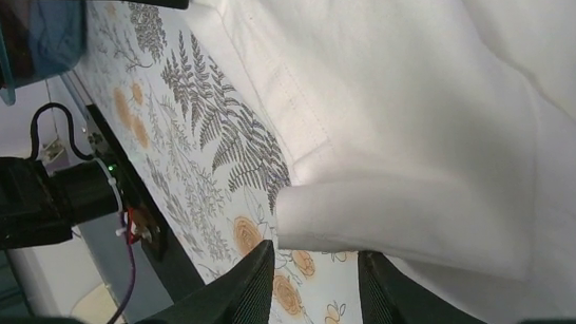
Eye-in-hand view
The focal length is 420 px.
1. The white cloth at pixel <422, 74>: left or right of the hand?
Right, I think.
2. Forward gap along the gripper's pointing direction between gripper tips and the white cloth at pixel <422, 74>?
About 1.7cm, forward only.
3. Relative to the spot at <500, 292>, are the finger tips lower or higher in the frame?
In the frame, the finger tips appear higher than the spot at <500, 292>.
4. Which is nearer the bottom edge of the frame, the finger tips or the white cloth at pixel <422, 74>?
The finger tips are nearer the bottom of the frame than the white cloth at pixel <422, 74>.
